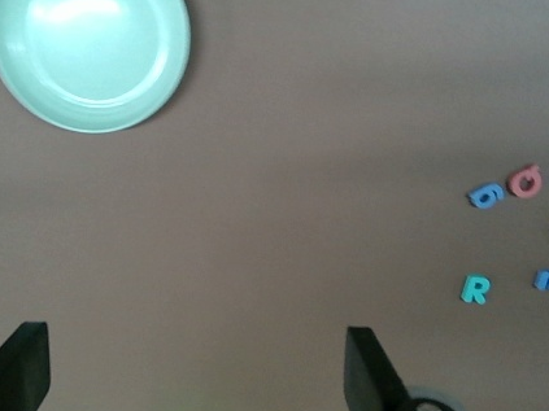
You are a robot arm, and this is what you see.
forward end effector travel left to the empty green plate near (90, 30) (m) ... 0.368
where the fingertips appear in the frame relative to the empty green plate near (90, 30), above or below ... below
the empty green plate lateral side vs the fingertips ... left
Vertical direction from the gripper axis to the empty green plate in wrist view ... up
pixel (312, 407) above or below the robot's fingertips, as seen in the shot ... below
